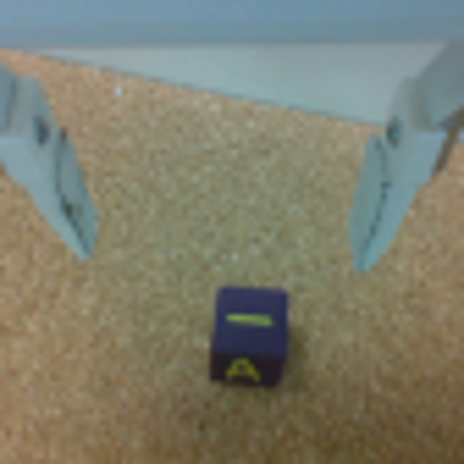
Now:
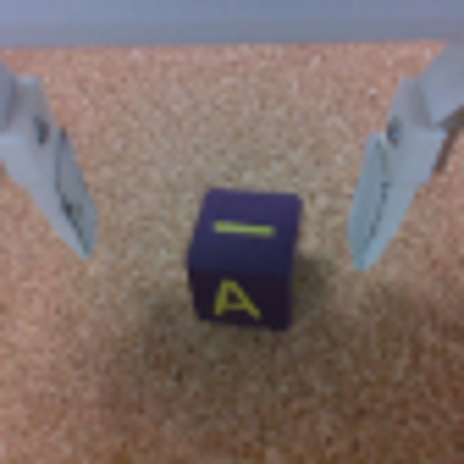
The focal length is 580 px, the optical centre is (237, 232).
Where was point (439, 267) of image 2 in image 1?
[380, 332]
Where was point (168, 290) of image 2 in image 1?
[184, 356]
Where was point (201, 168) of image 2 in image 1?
[196, 249]
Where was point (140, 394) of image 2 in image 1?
[174, 443]
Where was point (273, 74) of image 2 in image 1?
[244, 162]
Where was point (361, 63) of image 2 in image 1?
[313, 154]
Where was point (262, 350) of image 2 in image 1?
[260, 403]
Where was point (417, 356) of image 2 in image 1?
[369, 402]
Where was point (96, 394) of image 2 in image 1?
[141, 444]
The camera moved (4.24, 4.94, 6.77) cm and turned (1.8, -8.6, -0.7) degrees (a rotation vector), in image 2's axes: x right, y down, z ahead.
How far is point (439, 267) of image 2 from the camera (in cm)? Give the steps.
Same point in image 1: (380, 332)
Lens distortion: small
Without the rotation = (380, 332) rotated by (-1.8, 8.6, 0.7) degrees = (476, 359)
Parallax in y = 359 - 267 = 92 px
Pixels from centre = 359 - 232 = 127 px
Depth = (focal length × move down - pixels from centre × move ahead) / parallax = (580 × 4.94 - 127 × 6.77) / 92 = (2865.2 - 859.79) / 92 = 2005.41 / 92 = 21.8 cm
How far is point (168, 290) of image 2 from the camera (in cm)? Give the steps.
Same point in image 1: (184, 356)
Lens distortion: small
Without the rotation = (184, 356) rotated by (-1.8, 8.6, 0.7) degrees = (270, 375)
Parallax in x = 270 - 168 = 102 px
Pixels from centre = 270 - 237 = 33 px
Depth = (focal length × move right - pixels from centre × move ahead) / parallax = (580 × 4.24 - 33 × 6.77) / 102 = (2459.2 - 223.41) / 102 = 2235.79 / 102 = 21.9 cm
